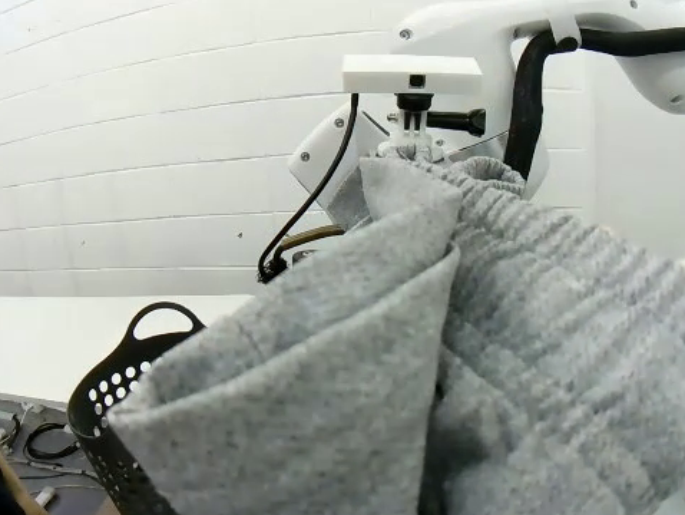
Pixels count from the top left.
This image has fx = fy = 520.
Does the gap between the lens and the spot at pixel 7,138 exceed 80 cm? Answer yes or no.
yes
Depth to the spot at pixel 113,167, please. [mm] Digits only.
1701
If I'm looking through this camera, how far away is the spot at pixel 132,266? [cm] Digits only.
179.0
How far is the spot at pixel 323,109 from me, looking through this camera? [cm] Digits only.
158.5
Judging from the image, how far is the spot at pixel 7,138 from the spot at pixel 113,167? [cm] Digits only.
53.2
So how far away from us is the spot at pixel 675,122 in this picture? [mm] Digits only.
1391
